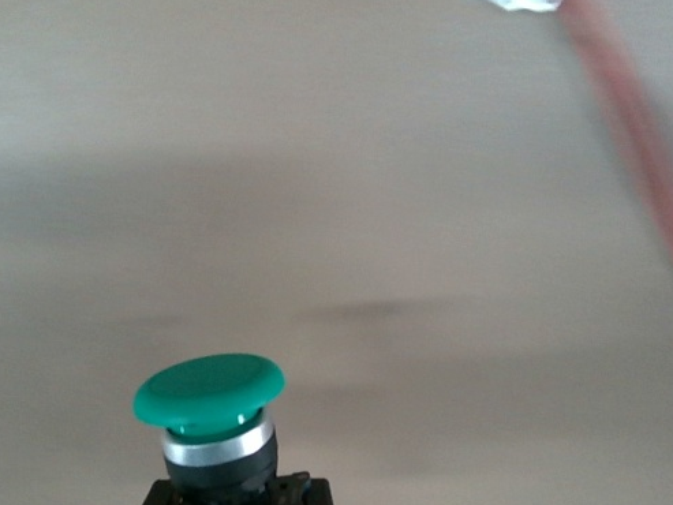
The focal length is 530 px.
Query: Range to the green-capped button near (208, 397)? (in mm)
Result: 124 millimetres
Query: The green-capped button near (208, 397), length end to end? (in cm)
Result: 3.6 centimetres
